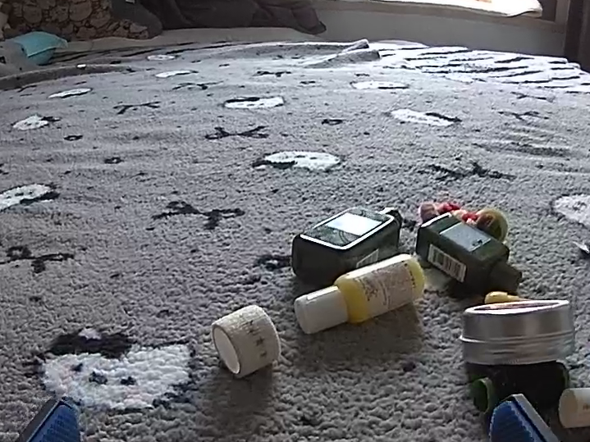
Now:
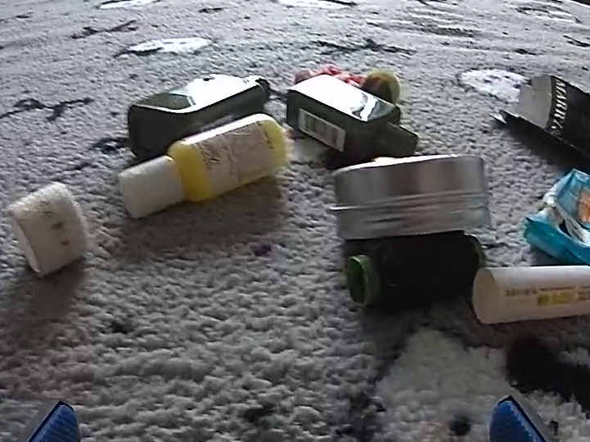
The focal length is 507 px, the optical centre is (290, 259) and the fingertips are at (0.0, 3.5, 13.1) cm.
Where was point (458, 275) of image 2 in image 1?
[550, 392]
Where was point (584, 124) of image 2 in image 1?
out of view
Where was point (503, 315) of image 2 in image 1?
[579, 422]
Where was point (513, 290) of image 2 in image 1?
[587, 405]
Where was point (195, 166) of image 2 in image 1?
[358, 297]
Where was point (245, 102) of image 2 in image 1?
[386, 235]
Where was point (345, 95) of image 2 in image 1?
[466, 234]
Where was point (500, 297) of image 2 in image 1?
[578, 410]
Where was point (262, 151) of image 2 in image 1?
[408, 286]
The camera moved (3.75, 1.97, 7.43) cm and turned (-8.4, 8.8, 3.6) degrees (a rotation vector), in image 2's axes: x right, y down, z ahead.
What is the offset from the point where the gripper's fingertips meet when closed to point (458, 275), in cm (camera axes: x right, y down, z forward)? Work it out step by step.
In image 1: (550, 392)
Lens distortion: too large to triangulate
Estimated depth ~ 18.4 cm
Right of the camera ~ 6.4 cm
Down from the camera ~ 0.6 cm
Offset = (right, down, depth) - fingertips = (6.4, 0.6, 18.4) - (0.0, 3.5, 13.1) = (6.4, -2.9, 5.3) cm
Would the fingertips close on that exact spot? no
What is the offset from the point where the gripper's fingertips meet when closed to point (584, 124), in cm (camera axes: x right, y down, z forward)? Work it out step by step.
In image 1: out of view, so can't triangulate
Estimated depth ~ 27.4 cm
Right of the camera ~ 18.7 cm
Down from the camera ~ -8.6 cm
Offset = (right, down, depth) - fingertips = (18.7, -8.6, 27.4) - (0.0, 3.5, 13.1) = (18.7, -12.1, 14.3) cm
Would the fingertips close on that exact spot? no
